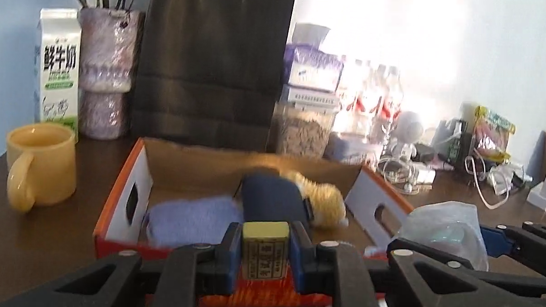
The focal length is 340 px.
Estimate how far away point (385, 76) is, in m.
0.743
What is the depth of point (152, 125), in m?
0.592
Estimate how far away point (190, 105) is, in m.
0.594
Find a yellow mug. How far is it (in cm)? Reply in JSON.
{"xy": [40, 150], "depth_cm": 32.5}
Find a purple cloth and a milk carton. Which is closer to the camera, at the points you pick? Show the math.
Purple cloth: pixel (176, 224), depth ≈ 30.9 cm
Milk carton: pixel (58, 46), depth ≈ 45.8 cm
Depths: 30.9 < 45.8
Closer: purple cloth
